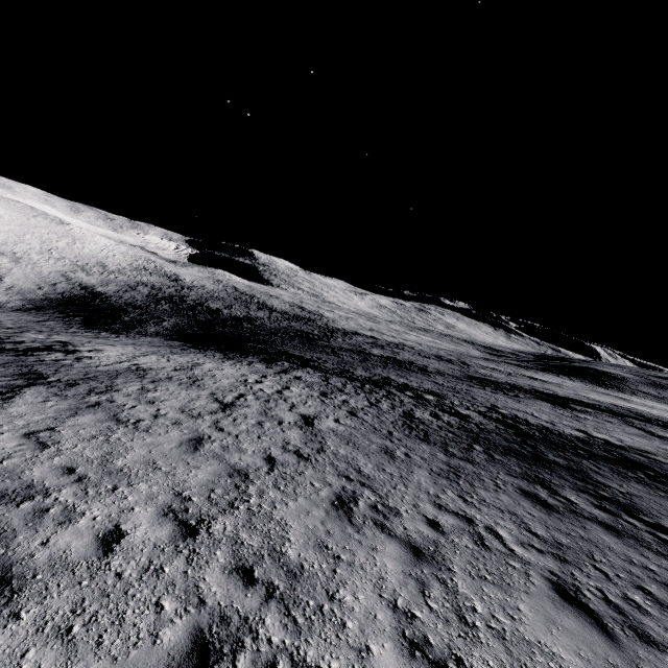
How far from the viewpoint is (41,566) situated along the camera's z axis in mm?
4094

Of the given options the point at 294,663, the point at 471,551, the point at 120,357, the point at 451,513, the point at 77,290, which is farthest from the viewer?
the point at 77,290

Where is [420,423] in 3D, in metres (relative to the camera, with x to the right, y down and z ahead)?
(4.00, 4.14, 15.51)

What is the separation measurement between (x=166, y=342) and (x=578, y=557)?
136ft

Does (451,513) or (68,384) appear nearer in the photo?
(451,513)

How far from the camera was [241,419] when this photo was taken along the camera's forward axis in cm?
1147

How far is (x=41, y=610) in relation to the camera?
11.7 feet

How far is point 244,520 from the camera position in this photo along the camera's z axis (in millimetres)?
5875

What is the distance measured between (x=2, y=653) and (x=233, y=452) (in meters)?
5.54

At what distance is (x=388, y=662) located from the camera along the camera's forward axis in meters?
3.82

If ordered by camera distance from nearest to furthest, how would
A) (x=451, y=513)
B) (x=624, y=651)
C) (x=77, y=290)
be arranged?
1. (x=624, y=651)
2. (x=451, y=513)
3. (x=77, y=290)

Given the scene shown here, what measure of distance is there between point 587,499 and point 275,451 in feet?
29.9

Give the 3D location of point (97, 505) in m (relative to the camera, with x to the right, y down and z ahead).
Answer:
(-3.84, 2.79, 5.43)

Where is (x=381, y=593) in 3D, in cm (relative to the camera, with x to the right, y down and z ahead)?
(69, 375, 483)

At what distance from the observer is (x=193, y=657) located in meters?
3.43

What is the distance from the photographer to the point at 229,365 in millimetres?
23547

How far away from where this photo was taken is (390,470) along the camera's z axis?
9.49m

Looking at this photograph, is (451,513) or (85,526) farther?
(451,513)

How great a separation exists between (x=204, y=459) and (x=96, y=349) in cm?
2007

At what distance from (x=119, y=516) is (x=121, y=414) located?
17.0 feet

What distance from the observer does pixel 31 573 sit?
13.0 ft

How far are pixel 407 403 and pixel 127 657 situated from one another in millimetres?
17496
